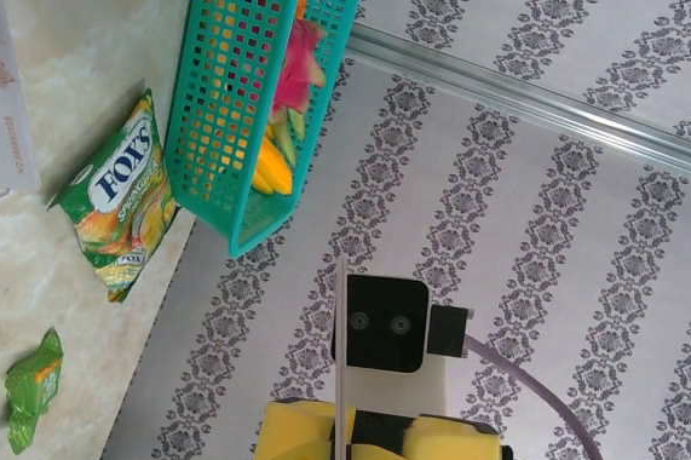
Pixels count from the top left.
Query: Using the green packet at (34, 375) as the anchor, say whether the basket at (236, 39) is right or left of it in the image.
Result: right
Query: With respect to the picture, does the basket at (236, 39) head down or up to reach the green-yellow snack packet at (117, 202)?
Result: down
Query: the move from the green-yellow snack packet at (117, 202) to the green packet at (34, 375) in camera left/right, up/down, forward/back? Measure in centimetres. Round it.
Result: left 7cm, down 14cm, back 0cm
